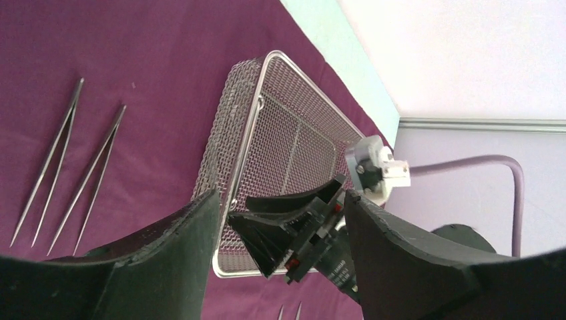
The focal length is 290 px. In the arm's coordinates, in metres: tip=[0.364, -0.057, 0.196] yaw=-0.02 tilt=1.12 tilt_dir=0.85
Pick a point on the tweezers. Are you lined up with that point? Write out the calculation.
Tweezers: at (69, 116)
Spot straight below the gripper: (120, 165)
Error right in the picture ≈ -0.036 m
Error up in the picture ≈ 0.044 m
Picture right, in the arm's axes = (cos(yaw), sin(yaw)) = (cos(-0.02), sin(-0.02)) = (1.000, -0.020)
Picture up, in the arm's axes = (-sin(yaw), cos(yaw)) = (0.020, 1.000)
Move = error right · picture right + error up · picture up = -0.036 · (1.000, -0.020) + 0.044 · (0.020, 1.000) = (-0.035, 0.045) m
Goal = tip + move = (0.364, -0.057) + (-0.035, 0.045) = (0.329, -0.012) m
Length of the move = √((-0.035)² + 0.045²) = 0.057 m
Lined up (within 0.02 m)? 0.057 ≥ 0.02, so no
